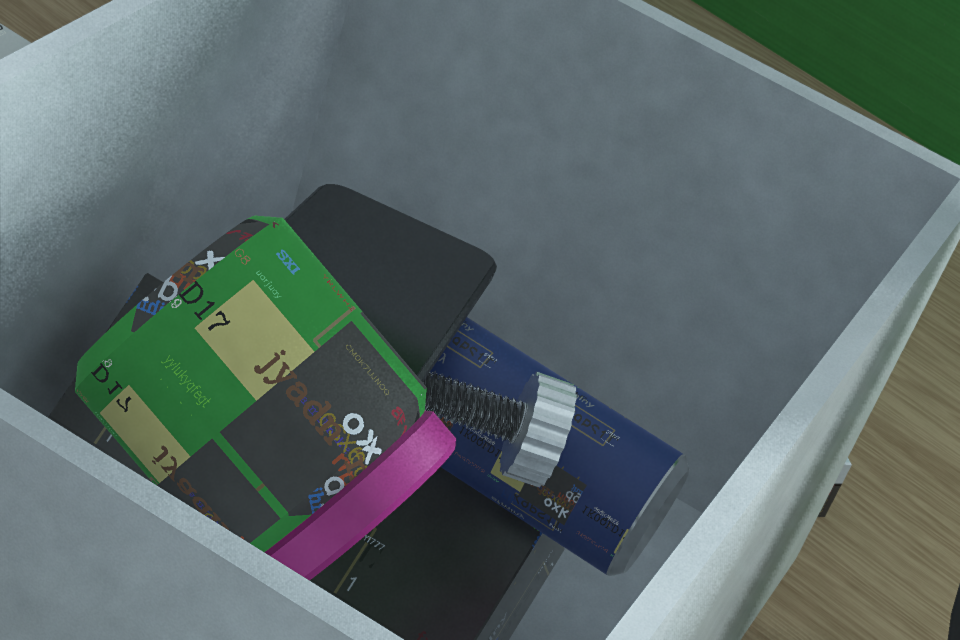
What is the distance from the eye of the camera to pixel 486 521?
2.671 feet

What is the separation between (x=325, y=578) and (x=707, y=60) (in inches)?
10.59

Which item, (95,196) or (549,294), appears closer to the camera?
(95,196)

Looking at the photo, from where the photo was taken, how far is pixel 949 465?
1.083m

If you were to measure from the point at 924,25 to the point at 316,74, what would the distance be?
0.488 metres

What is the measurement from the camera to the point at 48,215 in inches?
31.76

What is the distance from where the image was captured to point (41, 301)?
2.753ft

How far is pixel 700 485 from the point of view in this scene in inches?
38.92

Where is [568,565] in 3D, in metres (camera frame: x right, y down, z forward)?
(0.039, 0.109, 0.942)

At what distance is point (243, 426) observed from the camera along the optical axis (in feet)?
2.028

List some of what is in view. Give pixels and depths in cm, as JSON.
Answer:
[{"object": "jar", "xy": [266, 399], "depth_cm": 61.8}]

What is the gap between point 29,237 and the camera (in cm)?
80.2

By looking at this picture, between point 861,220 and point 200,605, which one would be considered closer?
point 200,605

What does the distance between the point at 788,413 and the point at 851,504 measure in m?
0.347

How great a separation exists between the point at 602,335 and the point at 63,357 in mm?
248

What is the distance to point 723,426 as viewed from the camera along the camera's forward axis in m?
0.968

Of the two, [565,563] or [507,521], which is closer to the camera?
[507,521]

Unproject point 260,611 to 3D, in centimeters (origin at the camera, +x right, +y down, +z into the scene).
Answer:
(-6.0, 8.0, 58.3)
